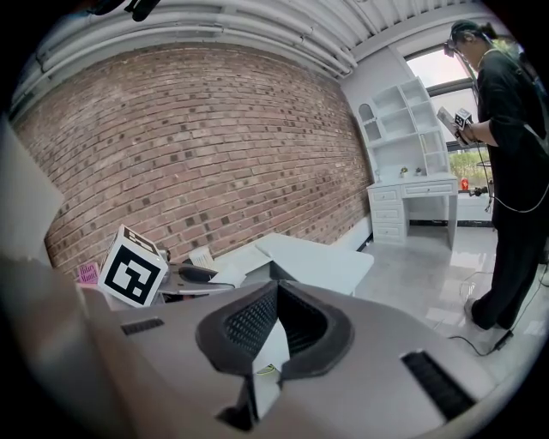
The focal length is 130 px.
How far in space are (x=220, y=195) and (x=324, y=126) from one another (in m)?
1.265

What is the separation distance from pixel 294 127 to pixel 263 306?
3.939 feet

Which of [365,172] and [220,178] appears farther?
[365,172]

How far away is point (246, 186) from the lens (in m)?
0.754

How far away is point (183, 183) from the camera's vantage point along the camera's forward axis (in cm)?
57.2

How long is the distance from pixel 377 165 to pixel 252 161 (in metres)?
1.845

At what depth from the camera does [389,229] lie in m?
1.305

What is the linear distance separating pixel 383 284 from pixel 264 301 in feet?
4.432

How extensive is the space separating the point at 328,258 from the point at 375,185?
150.3cm

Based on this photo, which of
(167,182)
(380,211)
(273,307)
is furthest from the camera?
(380,211)

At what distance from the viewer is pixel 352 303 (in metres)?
0.064

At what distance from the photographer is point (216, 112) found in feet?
2.063

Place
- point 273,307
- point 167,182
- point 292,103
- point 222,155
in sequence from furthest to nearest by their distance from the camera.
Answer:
point 292,103 > point 222,155 > point 167,182 > point 273,307

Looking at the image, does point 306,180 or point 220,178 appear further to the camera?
point 306,180

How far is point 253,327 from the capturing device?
2.77 inches

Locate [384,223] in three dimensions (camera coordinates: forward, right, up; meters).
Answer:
(1.331, 1.327, -0.058)

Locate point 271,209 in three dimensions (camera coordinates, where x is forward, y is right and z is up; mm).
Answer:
(844, -36, 59)

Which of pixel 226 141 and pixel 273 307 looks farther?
pixel 226 141

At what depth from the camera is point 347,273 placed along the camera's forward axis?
0.283 metres

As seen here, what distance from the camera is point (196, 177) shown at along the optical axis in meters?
0.604

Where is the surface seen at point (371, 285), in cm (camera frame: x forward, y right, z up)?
(93.2, 84.8, -60.3)

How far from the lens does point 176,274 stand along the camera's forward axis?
0.158m

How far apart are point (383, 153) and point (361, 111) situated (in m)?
0.665
